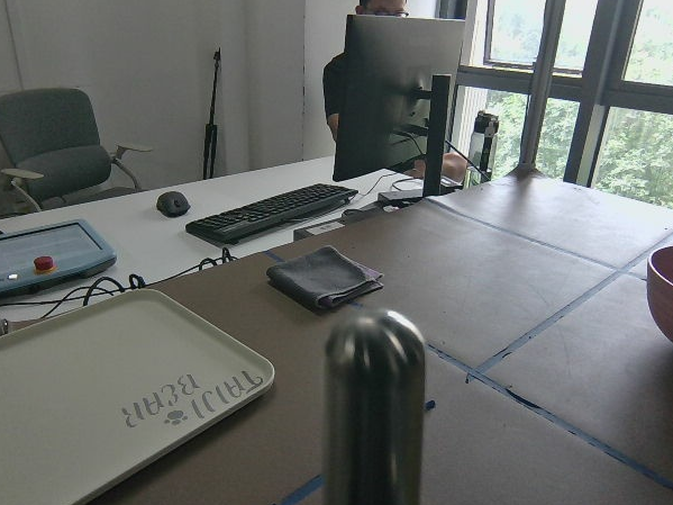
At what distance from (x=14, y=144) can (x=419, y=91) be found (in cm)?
174.1

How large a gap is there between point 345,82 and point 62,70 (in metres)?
1.923

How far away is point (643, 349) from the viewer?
0.620 meters

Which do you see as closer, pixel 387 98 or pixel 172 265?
pixel 172 265

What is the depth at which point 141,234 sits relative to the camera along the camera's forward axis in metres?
1.145

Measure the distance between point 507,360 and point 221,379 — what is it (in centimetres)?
31.5

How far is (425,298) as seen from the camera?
2.334 feet

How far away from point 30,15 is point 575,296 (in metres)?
2.459

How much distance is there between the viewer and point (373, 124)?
1.130 meters

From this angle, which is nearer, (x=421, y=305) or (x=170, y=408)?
(x=170, y=408)

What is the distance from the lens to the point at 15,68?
2242 millimetres

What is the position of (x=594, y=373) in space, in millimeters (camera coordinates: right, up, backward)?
(283, -133, -573)

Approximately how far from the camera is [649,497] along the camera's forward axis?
0.421 m

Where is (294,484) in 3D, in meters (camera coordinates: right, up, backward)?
(-0.034, -0.187, -0.420)

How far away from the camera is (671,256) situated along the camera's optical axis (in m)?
0.662

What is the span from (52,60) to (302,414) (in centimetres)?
244.0

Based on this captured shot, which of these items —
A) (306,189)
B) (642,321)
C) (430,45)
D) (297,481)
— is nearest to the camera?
(297,481)

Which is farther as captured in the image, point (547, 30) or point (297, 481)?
point (547, 30)

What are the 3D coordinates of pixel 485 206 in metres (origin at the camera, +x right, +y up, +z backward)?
(0.307, 0.095, -1.080)

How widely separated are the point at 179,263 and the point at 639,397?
79.1cm

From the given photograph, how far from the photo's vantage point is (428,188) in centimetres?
127.9

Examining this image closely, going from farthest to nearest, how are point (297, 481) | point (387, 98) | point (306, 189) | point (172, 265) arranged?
1. point (306, 189)
2. point (387, 98)
3. point (172, 265)
4. point (297, 481)

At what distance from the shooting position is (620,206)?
43.70 inches
